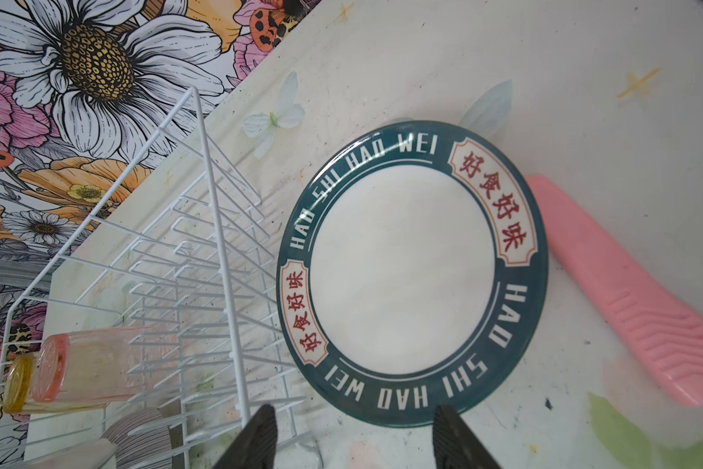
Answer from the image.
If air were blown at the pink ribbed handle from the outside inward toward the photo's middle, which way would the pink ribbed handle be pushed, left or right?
Left
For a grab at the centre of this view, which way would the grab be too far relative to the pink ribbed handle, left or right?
Left
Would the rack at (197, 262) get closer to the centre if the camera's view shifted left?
Yes
